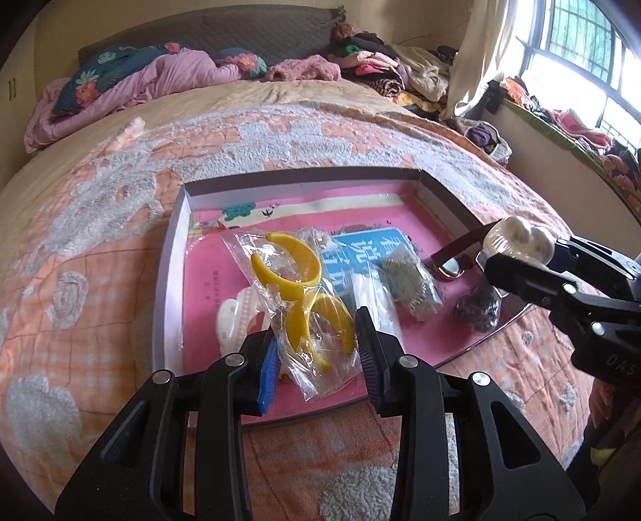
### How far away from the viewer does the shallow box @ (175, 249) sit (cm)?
18.0 cm

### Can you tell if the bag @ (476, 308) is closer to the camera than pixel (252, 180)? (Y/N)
Y

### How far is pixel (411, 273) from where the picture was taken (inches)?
7.4 in

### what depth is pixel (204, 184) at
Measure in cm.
23.3 cm

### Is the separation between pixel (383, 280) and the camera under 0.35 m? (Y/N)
Y

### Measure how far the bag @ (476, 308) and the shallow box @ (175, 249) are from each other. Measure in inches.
9.8 in

